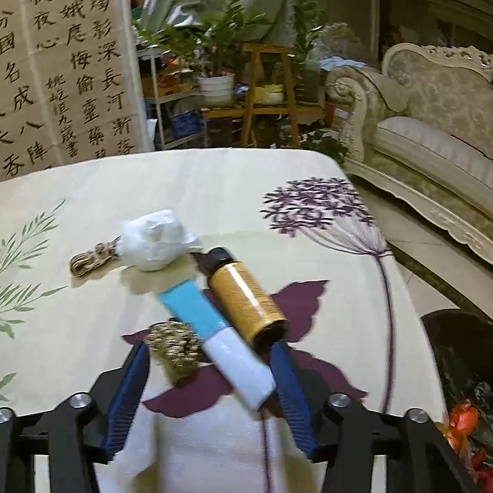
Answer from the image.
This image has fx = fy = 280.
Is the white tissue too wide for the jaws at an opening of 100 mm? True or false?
false

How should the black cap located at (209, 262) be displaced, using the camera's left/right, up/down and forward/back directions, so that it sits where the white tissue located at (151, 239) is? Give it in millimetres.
38 mm left, then 15 mm up, then 4 mm forward

